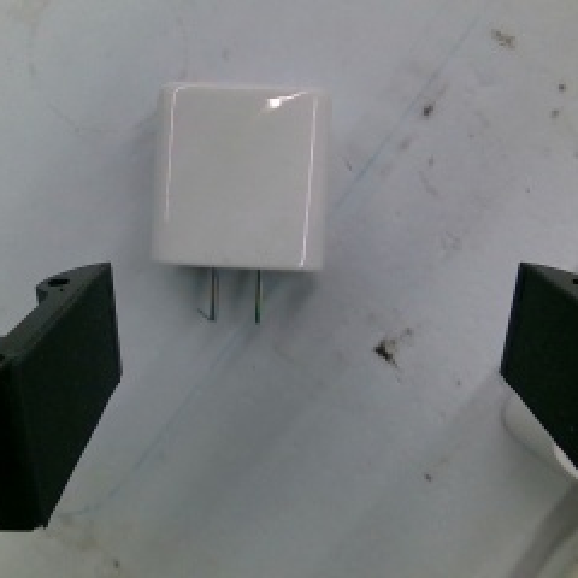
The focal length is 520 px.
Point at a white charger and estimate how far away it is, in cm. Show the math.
Pixel: (242, 160)
Endpoints: (154, 198), (322, 207)
Size in the image = sqrt((322 - 154)**2 + (207 - 198)**2) = 168 px
Real size ~ 4.4 cm
Depth = focal length * real size / size in the image = 520 * 4.4 / 168 = 13.6 cm
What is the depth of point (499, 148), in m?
0.163
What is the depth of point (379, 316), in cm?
16.3
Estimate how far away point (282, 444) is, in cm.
16.4
